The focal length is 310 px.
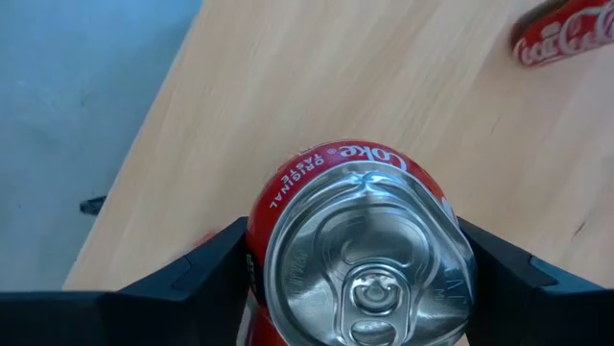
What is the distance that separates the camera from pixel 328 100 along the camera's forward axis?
22.4 centimetres

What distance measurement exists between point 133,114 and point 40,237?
0.576m

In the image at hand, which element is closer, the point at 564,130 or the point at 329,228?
the point at 329,228

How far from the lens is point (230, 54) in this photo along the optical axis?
220 millimetres

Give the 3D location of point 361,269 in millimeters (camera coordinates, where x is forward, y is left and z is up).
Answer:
(73, -12, -22)

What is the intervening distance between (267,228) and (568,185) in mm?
454

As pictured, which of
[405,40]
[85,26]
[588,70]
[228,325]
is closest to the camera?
[228,325]

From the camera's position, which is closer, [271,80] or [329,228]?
[329,228]

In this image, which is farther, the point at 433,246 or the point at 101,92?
the point at 101,92

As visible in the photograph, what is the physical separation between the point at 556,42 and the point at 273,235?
1.222 ft

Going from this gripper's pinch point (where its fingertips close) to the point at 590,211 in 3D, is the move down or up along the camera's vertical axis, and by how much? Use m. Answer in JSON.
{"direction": "down", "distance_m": 0.026}

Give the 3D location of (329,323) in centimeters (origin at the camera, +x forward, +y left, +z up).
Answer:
(7.4, -0.5, -3.5)

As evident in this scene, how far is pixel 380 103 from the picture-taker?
225mm

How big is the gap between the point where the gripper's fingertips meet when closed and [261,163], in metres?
0.130

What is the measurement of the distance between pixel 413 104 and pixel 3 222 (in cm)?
150.3

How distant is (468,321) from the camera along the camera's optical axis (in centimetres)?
7.5

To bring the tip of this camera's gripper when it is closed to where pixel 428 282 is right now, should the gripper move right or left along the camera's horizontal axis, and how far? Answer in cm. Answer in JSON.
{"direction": "right", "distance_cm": 1.8}

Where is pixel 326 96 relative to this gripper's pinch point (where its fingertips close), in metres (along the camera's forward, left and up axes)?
(0.115, -0.002, 0.076)

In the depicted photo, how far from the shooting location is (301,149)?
0.746ft

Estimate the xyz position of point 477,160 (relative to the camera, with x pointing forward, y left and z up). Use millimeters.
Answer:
(382, -207, 19)

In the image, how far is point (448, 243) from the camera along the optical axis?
7.5cm

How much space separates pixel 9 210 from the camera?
3.653ft

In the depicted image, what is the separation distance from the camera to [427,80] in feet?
0.735

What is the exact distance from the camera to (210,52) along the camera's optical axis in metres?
0.219

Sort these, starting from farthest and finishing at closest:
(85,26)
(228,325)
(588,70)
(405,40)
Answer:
(85,26) → (588,70) → (405,40) → (228,325)
